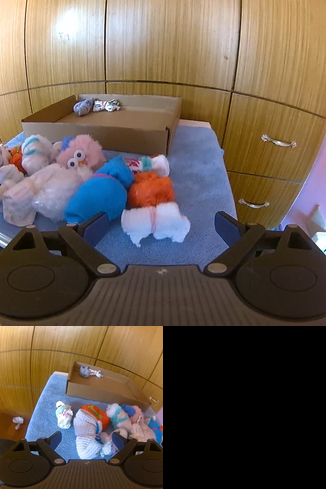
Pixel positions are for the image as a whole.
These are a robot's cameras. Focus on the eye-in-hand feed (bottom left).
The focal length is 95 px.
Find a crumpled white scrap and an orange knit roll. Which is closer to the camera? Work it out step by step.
Crumpled white scrap: at (17, 420), depth ≈ 65.1 cm
Orange knit roll: at (100, 414), depth ≈ 21.8 cm
Depths: 21.8 < 65.1
Closer to the camera: orange knit roll
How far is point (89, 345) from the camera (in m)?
0.351
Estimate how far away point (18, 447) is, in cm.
7.0
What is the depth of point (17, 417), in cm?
66.1
